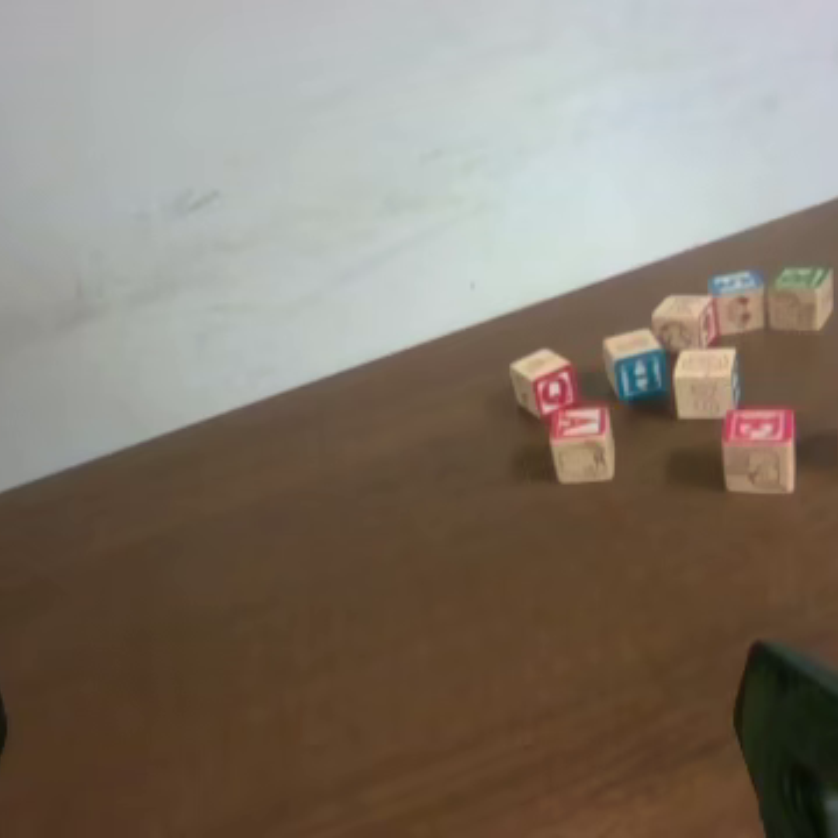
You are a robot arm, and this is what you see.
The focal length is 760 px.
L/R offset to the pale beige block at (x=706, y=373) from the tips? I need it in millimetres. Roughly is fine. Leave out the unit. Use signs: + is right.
+184
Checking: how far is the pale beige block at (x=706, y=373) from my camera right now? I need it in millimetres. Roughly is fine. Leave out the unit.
419
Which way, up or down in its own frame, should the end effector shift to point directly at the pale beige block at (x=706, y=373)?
down
